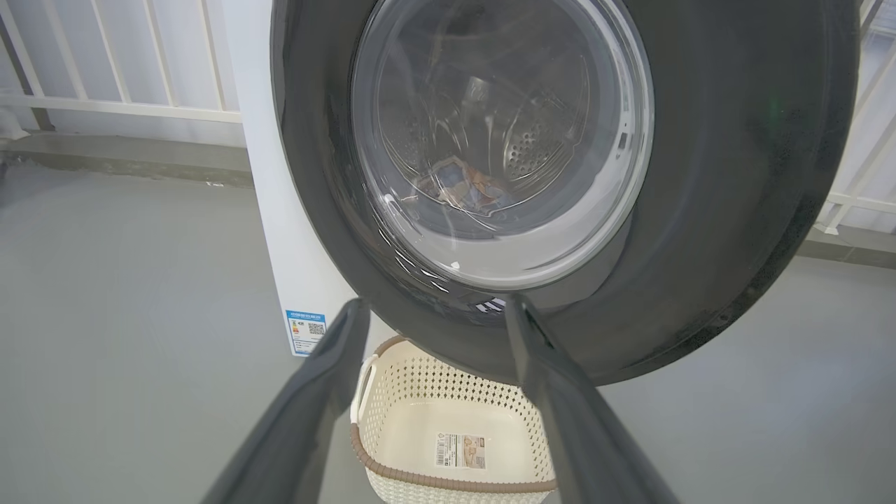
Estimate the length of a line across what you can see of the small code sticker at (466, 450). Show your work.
True span ~ 7.4 cm
Edge pixels: (435, 449), (485, 451)
Apparent span = sqrt((485 - 435)**2 + (451 - 449)**2) = 50 px
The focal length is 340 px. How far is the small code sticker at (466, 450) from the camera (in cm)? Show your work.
Distance from the camera = focal length * true span / apparent span = 340 * 7.4 / 50 = 50.3 cm
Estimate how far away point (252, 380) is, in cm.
57.2
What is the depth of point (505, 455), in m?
0.50
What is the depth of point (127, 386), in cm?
53.7
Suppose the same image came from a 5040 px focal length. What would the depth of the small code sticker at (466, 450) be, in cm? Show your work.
Distance from the camera = focal length * true span / apparent span = 5040 * 7.4 / 50 = 745.9 cm
